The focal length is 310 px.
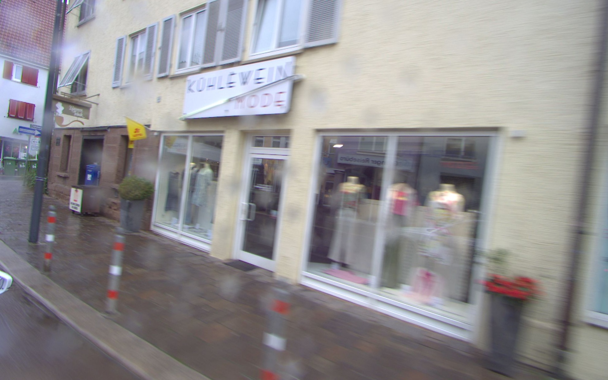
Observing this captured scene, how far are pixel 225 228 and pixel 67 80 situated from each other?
961 centimetres

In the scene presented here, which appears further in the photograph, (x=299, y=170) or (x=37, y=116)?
(x=37, y=116)

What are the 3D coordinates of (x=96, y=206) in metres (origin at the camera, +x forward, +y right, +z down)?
(8.89, -5.96, 0.23)

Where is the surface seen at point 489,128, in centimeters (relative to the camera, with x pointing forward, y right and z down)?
(353, 208, -76)

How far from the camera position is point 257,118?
5662mm

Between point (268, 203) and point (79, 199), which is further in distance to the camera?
point (268, 203)

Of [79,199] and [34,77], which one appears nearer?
[79,199]

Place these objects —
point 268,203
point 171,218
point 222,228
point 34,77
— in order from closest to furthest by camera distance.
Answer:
point 222,228, point 171,218, point 268,203, point 34,77

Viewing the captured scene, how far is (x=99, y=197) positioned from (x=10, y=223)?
2.23m

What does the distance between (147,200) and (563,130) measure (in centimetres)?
809

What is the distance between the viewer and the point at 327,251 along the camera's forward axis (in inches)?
332

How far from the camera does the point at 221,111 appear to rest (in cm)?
600

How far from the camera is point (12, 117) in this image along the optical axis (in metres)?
23.2

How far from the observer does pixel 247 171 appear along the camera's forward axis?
19.9ft

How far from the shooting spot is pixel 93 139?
10.2m

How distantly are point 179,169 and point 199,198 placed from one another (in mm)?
1473

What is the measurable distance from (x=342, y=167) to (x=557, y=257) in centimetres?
760

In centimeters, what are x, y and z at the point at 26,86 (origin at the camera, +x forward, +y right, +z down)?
(2352, -2100, -811)

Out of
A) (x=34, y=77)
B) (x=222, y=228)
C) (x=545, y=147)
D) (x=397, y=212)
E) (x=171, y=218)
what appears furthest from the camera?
(x=34, y=77)

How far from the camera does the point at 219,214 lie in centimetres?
613

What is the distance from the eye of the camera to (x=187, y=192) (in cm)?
703

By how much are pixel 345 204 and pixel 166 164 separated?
5184mm

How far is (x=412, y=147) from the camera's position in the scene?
497cm
